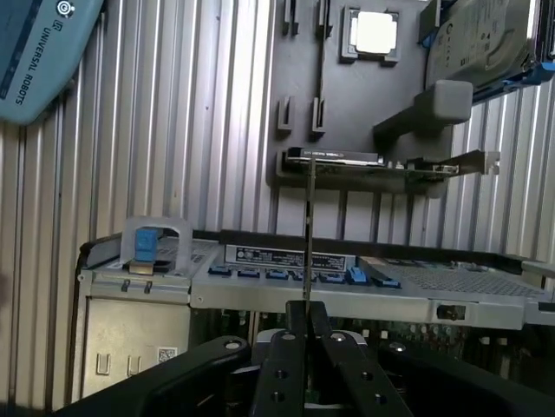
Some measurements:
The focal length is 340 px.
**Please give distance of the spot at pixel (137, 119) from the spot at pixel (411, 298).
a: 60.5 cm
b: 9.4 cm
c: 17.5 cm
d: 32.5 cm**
d

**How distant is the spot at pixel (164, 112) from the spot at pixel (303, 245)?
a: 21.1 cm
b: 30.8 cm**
a

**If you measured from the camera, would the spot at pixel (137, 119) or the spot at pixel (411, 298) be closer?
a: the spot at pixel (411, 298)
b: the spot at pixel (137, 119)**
a

